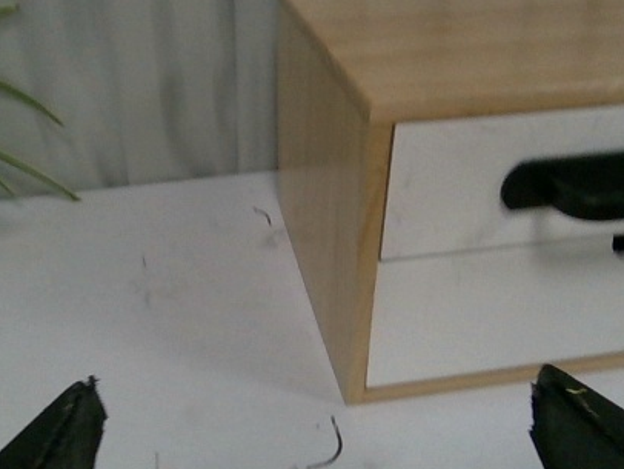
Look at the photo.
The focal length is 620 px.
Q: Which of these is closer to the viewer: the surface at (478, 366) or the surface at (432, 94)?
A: surface at (432, 94)
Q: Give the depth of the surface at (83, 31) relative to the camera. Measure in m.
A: 0.514
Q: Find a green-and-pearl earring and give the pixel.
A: Green-and-pearl earring not visible.
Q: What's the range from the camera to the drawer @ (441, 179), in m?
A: 0.313
